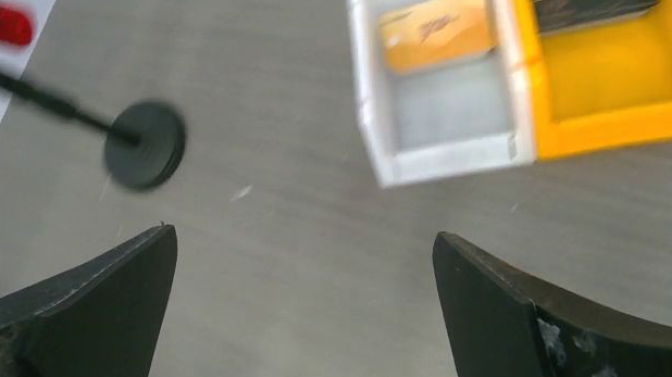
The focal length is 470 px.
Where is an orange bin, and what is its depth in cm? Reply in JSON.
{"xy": [637, 78], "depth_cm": 36.3}
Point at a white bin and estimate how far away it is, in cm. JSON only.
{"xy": [443, 116], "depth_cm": 41.7}
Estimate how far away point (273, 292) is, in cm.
44.0
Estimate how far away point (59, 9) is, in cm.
67.6
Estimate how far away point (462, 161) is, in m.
0.367
